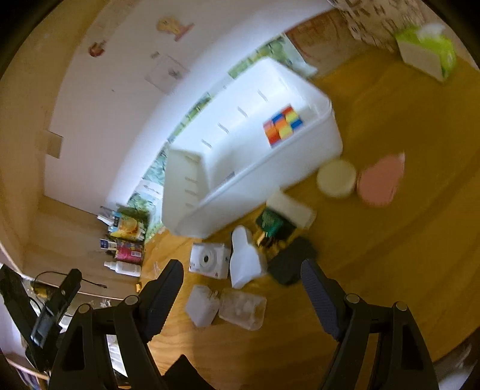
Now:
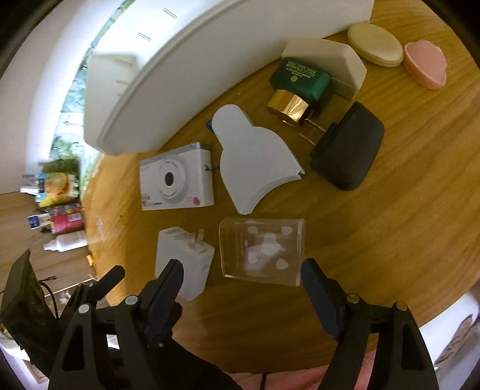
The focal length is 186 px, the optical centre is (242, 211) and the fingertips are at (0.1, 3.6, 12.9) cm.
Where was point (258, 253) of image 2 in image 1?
[241, 310]
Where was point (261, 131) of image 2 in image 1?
[249, 247]
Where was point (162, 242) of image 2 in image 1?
[194, 291]
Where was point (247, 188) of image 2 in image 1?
[237, 275]
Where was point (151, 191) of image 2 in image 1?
[195, 262]
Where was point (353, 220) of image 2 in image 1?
[289, 304]
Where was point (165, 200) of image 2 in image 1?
[201, 269]
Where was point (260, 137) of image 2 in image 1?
[249, 251]
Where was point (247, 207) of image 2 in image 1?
[238, 285]
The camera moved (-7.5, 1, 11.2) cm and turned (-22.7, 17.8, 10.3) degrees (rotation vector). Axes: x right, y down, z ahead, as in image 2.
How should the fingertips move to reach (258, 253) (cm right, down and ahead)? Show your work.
Same point in image 1: (241, 310)
Lens distortion: large, but it mostly cancels out here
With the camera's turn undone = (241, 310) rotated by (22.7, -17.8, -10.3) degrees = (195, 234)
Parallax in x = 195 − 258 = -63 px
Pixels from centre = 195 − 242 = -47 px
Depth = (focal length × move right − pixels from centre × move ahead) / parallax = (186 × (-7.5) − (-47) × 11.2) / (-63) = (-1395 − (-526.4)) / (-63) = -868.6 / (-63) = 13.8 cm
Right of the camera = (x − centre x) × depth / focal length = (258 − 242) × 13.8 / 186 = 1.2 cm
Down from the camera = (y − centre y) × depth / focal length = (253 − 211) × 13.8 / 186 = 3.1 cm
From the fingertips = (right, down, depth) − fingertips = (1.2, 3.1, 13.8) − (0.1, 3.6, 12.9) = (1.1, -0.5, 0.9) cm
If I closed now, would that point be between the fingertips? maybe
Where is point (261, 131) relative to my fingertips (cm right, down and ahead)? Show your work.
Same point in image 1: (249, 247)
Lens distortion: small
With the camera's turn undone = (249, 247) rotated by (22.7, -17.8, -10.3) degrees = (189, 176)
Parallax in x = 189 − 261 = -72 px
Pixels from centre = 189 − 242 = -53 px
Depth = (focal length × move right − pixels from centre × move ahead) / parallax = (186 × (-7.5) − (-53) × 11.2) / (-72) = (-1395 − (-593.6)) / (-72) = -801.4 / (-72) = 11.1 cm
Right of the camera ≈ 1.2 cm
Down from the camera ≈ -5.2 cm
From the fingertips = (right, down, depth) − fingertips = (1.2, -5.2, 11.1) − (0.1, 3.6, 12.9) = (1.1, -8.8, -1.8) cm
If I closed now, would that point be between the fingertips? no
